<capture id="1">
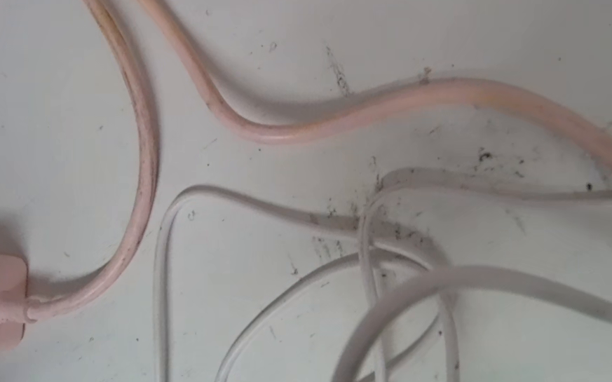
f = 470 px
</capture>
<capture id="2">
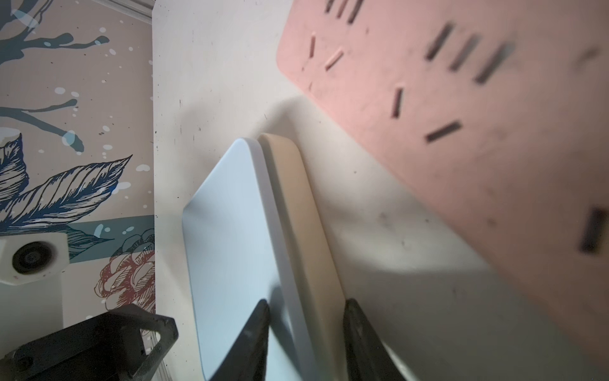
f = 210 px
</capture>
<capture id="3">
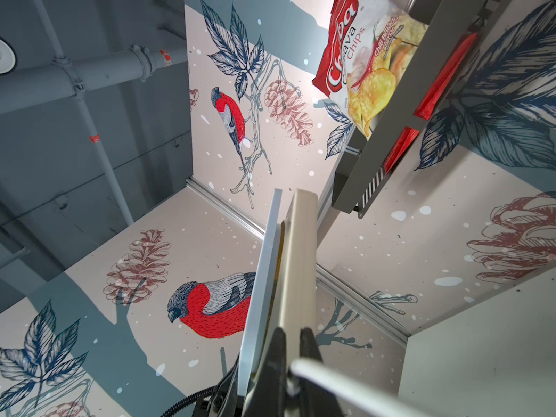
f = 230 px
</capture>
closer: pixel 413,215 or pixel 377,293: Pixel 413,215.
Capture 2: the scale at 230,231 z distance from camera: 111 mm.
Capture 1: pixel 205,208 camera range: 202 mm.
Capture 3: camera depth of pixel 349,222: 667 mm.
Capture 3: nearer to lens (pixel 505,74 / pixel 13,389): Pixel 505,74.
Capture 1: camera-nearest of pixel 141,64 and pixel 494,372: Pixel 494,372.
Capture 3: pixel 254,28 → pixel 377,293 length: 772 mm.
